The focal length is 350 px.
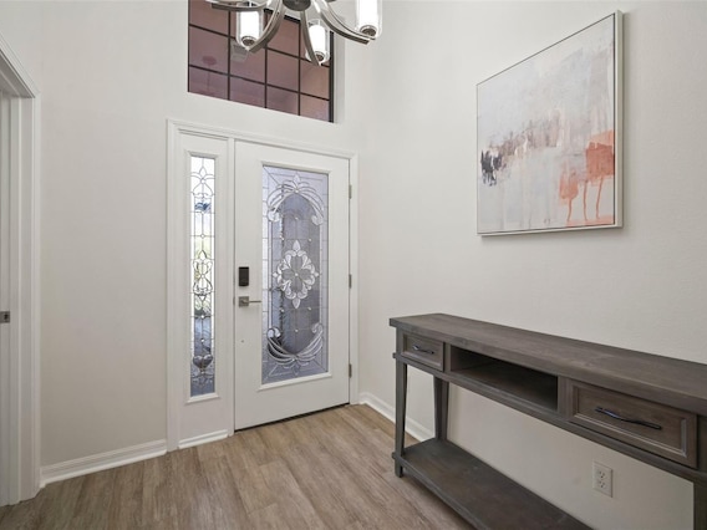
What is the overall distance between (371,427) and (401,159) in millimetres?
1982

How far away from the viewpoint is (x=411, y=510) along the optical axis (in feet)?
5.65

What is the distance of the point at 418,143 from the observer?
7.93 ft

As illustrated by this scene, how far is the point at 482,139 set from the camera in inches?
74.9

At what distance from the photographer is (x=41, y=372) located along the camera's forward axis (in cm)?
198

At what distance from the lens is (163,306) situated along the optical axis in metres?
2.27

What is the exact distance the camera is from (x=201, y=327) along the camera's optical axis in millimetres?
2411

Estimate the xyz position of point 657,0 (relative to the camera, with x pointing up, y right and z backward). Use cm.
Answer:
(96, 111, -125)

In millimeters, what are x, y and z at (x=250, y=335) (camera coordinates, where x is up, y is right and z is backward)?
(-509, -740, -2555)

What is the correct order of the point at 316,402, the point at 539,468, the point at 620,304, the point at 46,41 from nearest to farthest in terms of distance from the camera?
the point at 620,304
the point at 539,468
the point at 46,41
the point at 316,402

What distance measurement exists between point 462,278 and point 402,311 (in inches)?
25.1

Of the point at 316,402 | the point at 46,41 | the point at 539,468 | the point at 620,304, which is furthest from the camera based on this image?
the point at 316,402

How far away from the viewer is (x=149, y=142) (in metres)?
2.22

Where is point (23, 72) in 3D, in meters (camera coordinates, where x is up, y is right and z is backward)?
(0.91, -1.57, -1.70)

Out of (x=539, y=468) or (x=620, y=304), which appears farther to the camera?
(x=539, y=468)

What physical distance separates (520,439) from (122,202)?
2609 millimetres

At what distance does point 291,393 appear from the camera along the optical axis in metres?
2.71

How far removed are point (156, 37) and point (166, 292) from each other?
5.32ft

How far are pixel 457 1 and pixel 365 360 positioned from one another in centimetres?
262

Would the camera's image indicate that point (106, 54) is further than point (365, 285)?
No

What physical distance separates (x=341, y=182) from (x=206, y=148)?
40.6 inches

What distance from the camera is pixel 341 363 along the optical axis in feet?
9.55
